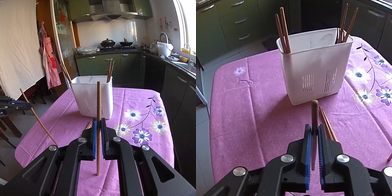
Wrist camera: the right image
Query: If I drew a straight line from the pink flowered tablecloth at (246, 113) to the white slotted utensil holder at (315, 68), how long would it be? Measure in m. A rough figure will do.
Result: About 0.20 metres apart.
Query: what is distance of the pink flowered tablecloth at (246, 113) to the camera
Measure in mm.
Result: Maybe 349 millimetres.
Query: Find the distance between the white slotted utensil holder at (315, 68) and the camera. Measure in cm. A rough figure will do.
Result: Roughly 29 centimetres from the viewpoint.
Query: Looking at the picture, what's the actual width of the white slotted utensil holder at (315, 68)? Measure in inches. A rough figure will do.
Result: Looks like 5 inches.
